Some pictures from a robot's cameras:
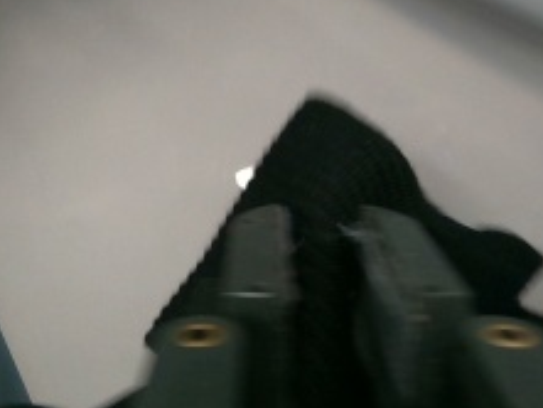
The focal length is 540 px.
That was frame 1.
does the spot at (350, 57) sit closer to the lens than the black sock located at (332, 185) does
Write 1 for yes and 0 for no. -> 0
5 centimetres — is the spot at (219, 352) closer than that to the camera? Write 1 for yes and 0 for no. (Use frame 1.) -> 0
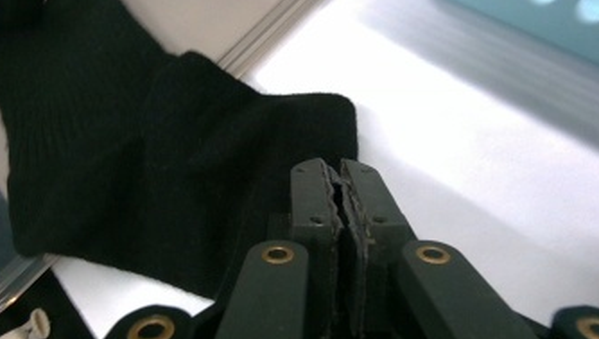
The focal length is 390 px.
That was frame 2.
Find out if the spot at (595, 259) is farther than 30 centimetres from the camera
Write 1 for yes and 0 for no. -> 0
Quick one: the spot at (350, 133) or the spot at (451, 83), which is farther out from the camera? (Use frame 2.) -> The spot at (451, 83).
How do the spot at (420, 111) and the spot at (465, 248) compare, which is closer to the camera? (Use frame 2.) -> The spot at (465, 248).
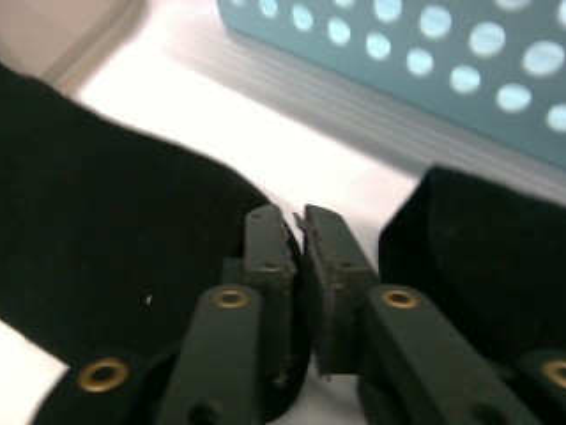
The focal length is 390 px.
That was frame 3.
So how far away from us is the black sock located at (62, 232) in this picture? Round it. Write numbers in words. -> Twelve centimetres.
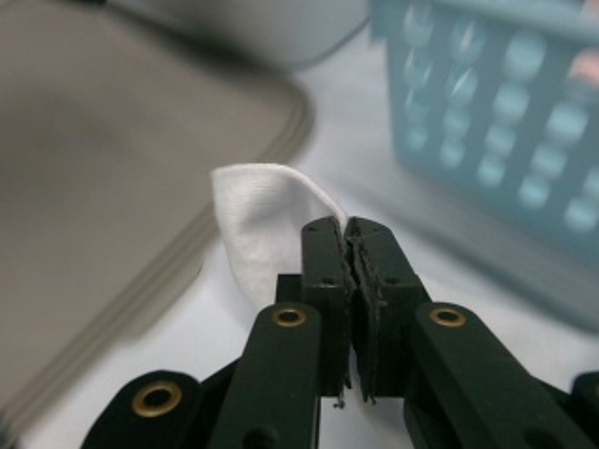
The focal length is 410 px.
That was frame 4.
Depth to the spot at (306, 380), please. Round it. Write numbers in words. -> Five centimetres.
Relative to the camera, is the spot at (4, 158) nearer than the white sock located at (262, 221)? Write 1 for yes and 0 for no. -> 0
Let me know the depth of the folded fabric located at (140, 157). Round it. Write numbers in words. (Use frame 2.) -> Thirteen centimetres.
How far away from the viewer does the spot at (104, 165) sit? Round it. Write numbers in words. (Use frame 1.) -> Eighteen centimetres.
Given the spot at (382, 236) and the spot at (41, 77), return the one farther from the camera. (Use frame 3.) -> The spot at (41, 77).
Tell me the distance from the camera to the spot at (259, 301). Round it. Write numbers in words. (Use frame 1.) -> Seven centimetres.
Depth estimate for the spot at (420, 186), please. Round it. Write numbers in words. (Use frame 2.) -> Twelve centimetres.
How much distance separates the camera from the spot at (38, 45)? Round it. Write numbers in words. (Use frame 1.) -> Twenty-two centimetres.
